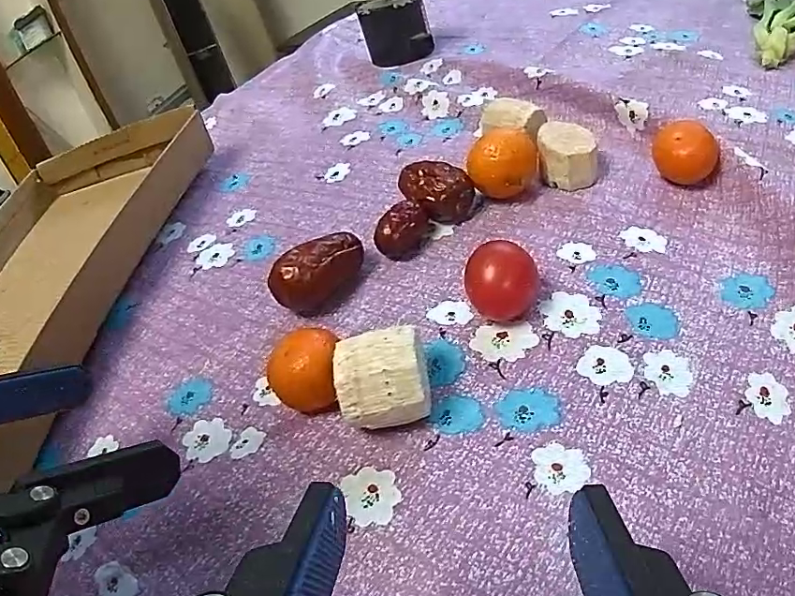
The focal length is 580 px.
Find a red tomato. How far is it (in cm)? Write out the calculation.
Position in the image: (503, 280)
Endpoints: (466, 263), (535, 297)
Span in the image = √((535 − 466)² + (297 − 263)²) = 77 px
Physical span ≈ 3.0 cm
Depth = focal length × physical span ÷ span in the image = 580 × 3.0 ÷ 77 = 22.6 cm
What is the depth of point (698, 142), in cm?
25.0
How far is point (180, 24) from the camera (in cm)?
159.0
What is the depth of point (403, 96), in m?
0.39
